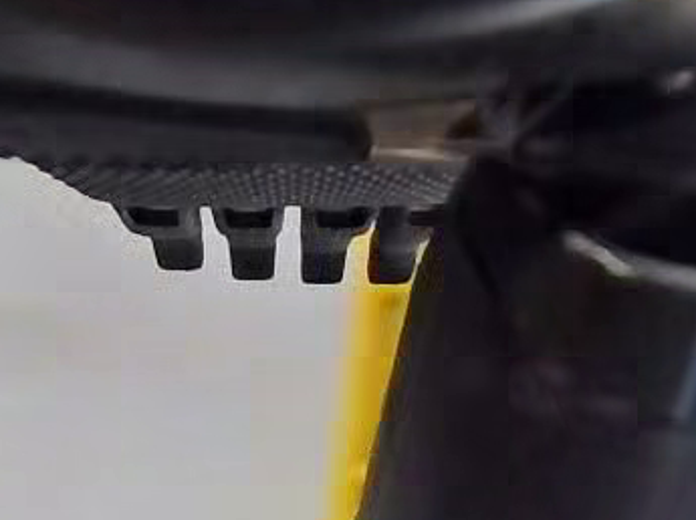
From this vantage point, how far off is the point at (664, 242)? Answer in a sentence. The point at (664, 242) is at a depth of 0.053 m.
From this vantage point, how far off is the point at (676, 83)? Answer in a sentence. The point at (676, 83) is at a depth of 0.053 m.
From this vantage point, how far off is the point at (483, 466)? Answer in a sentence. The point at (483, 466) is at a depth of 0.058 m.
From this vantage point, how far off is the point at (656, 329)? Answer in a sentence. The point at (656, 329) is at a depth of 0.049 m.
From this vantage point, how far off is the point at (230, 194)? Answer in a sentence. The point at (230, 194) is at a depth of 0.069 m.
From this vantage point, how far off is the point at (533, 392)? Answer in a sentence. The point at (533, 392) is at a depth of 0.055 m.
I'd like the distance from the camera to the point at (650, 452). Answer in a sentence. The point at (650, 452) sits 0.052 m from the camera.
